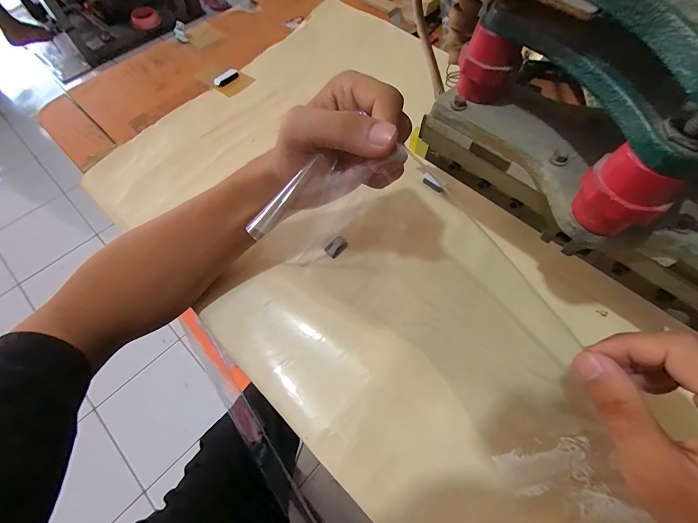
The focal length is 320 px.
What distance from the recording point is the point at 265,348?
0.928 feet

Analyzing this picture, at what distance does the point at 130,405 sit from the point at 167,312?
40.30 inches

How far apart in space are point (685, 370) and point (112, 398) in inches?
53.36

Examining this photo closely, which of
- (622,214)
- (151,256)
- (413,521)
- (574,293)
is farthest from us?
(574,293)

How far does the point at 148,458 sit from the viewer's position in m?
0.959

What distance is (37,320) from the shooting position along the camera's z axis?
26.5 centimetres

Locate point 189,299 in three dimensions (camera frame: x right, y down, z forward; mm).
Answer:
(-144, 35, 293)

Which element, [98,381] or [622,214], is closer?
[622,214]

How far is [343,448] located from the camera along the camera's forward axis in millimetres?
250

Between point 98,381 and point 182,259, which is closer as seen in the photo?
point 182,259

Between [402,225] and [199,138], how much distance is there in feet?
0.910

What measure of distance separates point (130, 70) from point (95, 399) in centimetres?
104.6

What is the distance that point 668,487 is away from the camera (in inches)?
5.73

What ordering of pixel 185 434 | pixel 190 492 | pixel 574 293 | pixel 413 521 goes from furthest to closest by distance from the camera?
pixel 185 434 → pixel 190 492 → pixel 574 293 → pixel 413 521

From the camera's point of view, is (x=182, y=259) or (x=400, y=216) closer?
(x=182, y=259)

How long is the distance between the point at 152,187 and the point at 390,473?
0.387m

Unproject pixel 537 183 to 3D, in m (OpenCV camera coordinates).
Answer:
(0.127, -0.053, 0.218)

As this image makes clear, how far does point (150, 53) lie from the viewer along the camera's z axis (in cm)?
51.2

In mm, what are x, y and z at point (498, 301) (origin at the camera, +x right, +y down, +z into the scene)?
(138, 37, 299)

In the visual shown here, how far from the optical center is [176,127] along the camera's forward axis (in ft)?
1.359

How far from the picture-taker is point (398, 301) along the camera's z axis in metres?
0.297

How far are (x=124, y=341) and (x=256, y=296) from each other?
12.5 cm

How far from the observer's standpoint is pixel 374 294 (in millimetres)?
301
